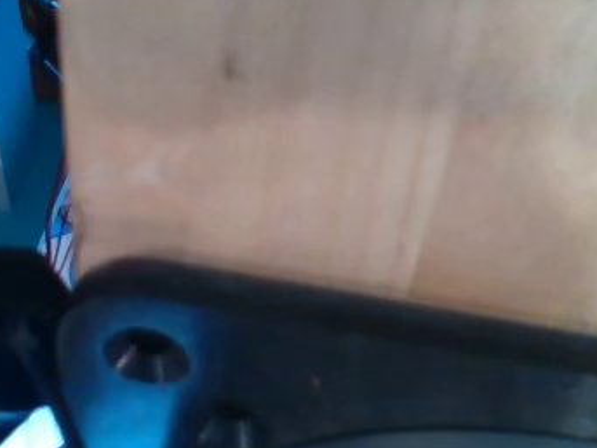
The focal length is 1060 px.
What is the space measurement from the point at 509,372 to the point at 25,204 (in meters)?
1.05

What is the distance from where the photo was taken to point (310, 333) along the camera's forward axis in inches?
5.12

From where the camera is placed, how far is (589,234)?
0.12 meters

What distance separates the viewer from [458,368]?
0.430ft

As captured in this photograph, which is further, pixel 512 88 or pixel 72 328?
pixel 72 328

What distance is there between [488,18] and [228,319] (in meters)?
0.05

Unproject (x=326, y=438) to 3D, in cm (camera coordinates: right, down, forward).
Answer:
(0.4, 2.8, 14.0)

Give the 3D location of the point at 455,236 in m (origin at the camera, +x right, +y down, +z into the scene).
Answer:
(0.018, 0.001, 0.124)

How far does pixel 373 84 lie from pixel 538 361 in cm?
4.2

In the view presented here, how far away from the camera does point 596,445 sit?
0.439 feet

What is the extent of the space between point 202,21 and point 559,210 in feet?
0.15

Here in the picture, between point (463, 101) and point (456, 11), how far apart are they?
11 mm

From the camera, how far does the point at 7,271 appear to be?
14.6 cm

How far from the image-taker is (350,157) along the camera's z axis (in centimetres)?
11.8

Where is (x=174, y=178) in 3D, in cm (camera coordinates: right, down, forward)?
(-1.4, -0.5, 12.2)

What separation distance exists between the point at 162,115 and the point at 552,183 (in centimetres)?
4.3

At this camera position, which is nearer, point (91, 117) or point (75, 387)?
point (91, 117)

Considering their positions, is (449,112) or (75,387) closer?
(449,112)

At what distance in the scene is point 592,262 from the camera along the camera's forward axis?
12.4cm

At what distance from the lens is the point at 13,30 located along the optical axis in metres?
1.09

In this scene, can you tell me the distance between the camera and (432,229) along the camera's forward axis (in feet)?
0.41
